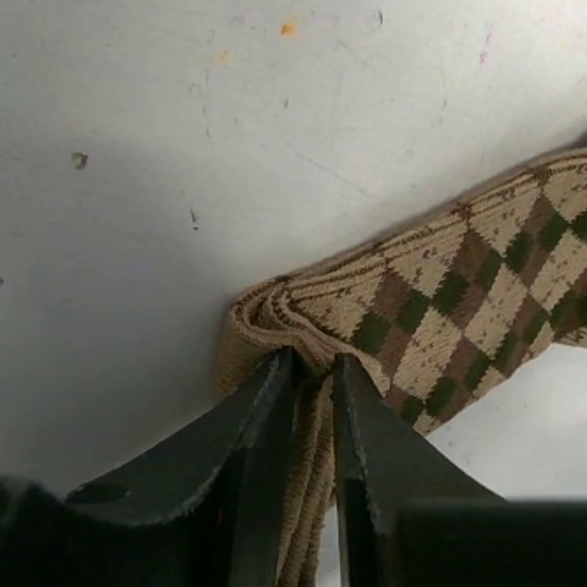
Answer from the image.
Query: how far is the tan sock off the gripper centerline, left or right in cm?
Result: 6.4 to the right
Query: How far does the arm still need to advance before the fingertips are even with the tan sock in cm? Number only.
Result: 5.3
